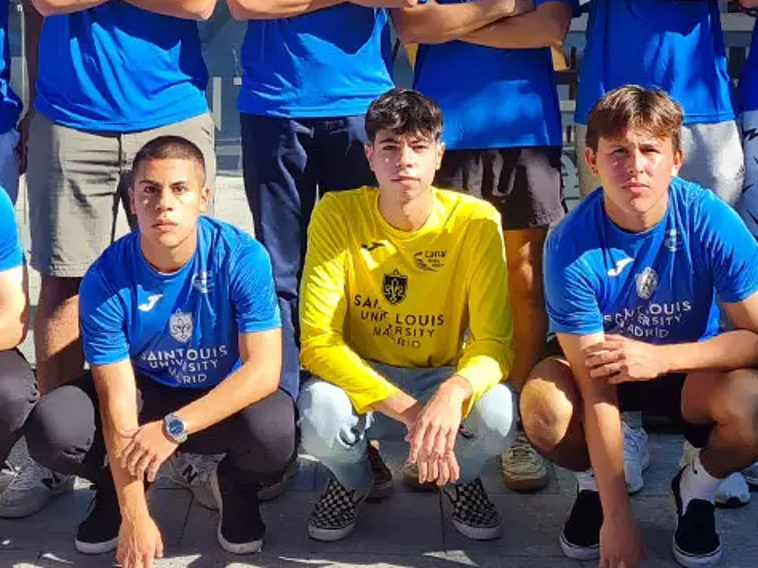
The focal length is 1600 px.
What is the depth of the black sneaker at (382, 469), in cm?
377.0
